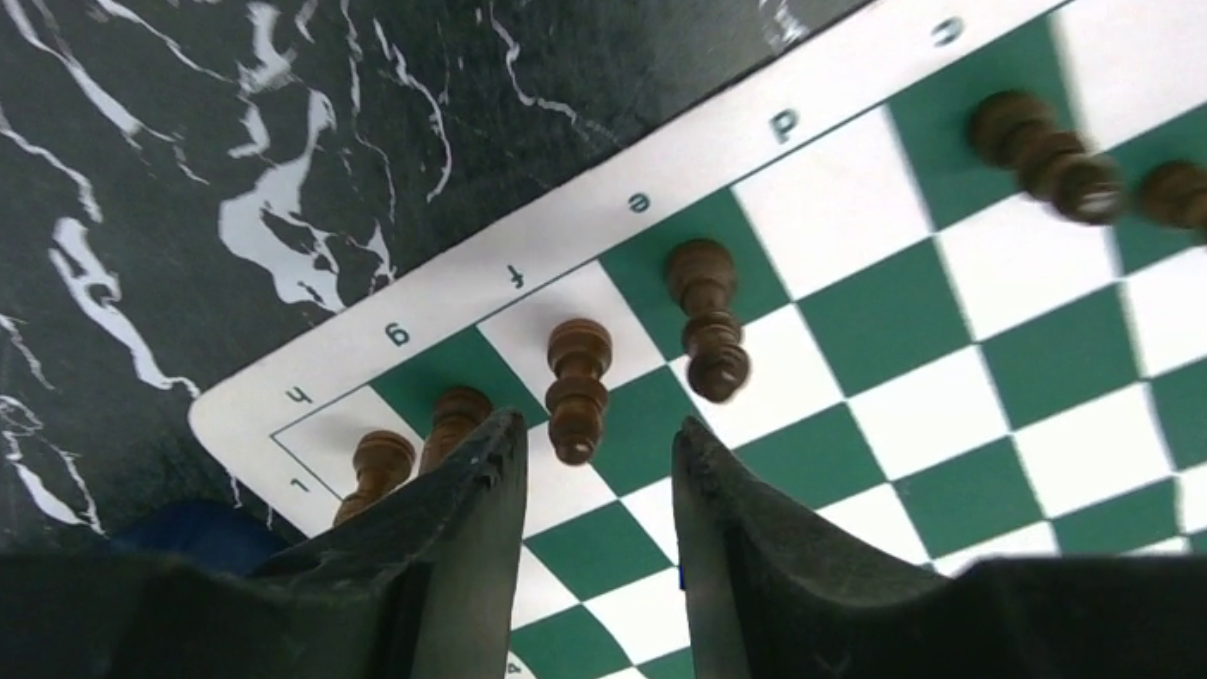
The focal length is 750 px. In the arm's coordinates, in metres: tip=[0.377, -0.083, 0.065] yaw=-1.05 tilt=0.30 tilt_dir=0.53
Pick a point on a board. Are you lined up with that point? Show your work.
Board: pixel (1044, 386)
Spot straight below the gripper: (599, 302)
Offset right in the image ≈ 0.123 m
Offset up in the image ≈ -0.026 m
Image right, in the arm's axes = (cos(yaw), sin(yaw)) = (cos(-1.05), sin(-1.05)) = (0.498, -0.867)
Image up, in the arm's axes = (-sin(yaw), cos(yaw)) = (0.867, 0.498)
Move = offset right × image right + offset up × image up = 0.123 × (0.498, -0.867) + (-0.026) × (0.867, 0.498) = (0.039, -0.120) m
Goal = tip + move = (0.377, -0.083) + (0.039, -0.120) = (0.416, -0.203) m
Distance to move = √(0.039² + (-0.120)²) = 0.126 m
Lined up (within 0.02 m)? 0.126 ≥ 0.02, so no
